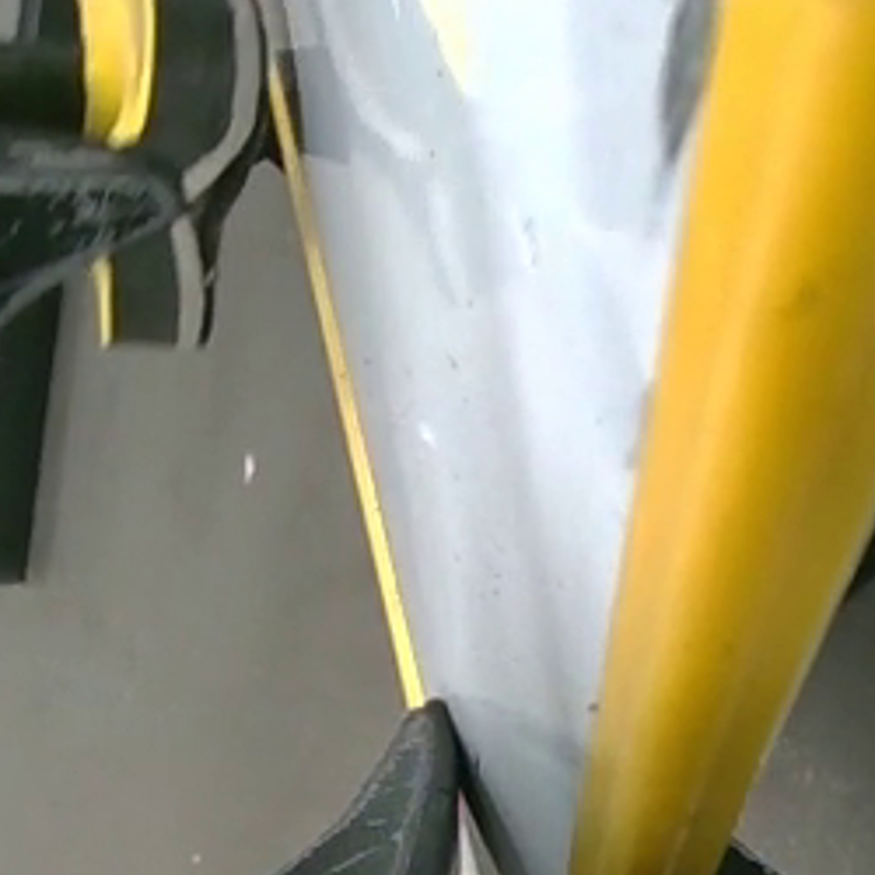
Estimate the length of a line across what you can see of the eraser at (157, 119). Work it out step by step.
True span: about 2.5 cm
Edge pixels: (95, 124), (266, 112)
Span in the image = sqrt((266 - 95)^2 + (124 - 112)^2) = 171 px
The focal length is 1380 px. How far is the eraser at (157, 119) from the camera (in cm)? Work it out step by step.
Distance from the camera = focal length * true span / span in the image = 1380 * 2.5 / 171 = 20.2 cm
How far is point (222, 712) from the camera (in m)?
0.314
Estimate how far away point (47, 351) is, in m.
0.367
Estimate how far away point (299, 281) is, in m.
0.303
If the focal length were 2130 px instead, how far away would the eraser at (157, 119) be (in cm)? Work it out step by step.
Distance from the camera = focal length * true span / span in the image = 2130 * 2.5 / 171 = 31.1 cm
